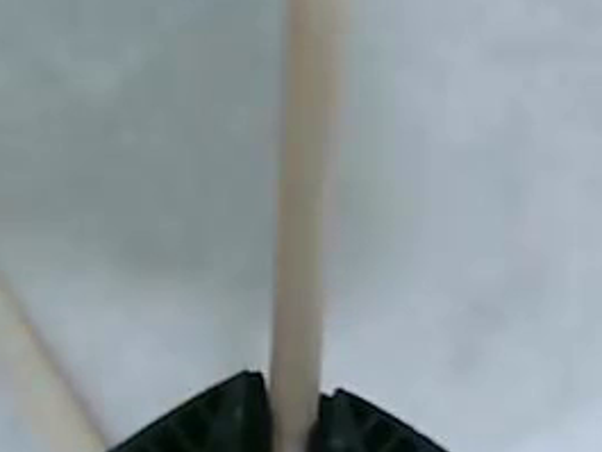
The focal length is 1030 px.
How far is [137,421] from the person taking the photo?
144 millimetres

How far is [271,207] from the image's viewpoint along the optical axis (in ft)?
0.452

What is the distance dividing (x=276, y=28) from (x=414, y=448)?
5.6cm

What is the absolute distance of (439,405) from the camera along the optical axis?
144 millimetres

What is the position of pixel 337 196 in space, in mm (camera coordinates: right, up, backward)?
(5, 4, -138)

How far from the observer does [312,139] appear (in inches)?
5.36

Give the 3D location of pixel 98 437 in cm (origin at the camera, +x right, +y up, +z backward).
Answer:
(-2.8, -3.0, -14.4)

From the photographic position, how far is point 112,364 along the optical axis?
14.2 cm

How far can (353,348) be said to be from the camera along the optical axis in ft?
0.466

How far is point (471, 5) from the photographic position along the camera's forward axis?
0.439 ft

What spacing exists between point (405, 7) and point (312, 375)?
50mm

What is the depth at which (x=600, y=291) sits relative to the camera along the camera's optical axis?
141 millimetres

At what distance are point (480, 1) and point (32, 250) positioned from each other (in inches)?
2.65

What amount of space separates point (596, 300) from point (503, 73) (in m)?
0.034

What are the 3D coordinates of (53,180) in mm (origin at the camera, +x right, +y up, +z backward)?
(-33, 6, -137)

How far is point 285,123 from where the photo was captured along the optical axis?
0.136 metres

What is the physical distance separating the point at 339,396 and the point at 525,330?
1.21 inches

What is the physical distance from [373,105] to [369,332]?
0.031m
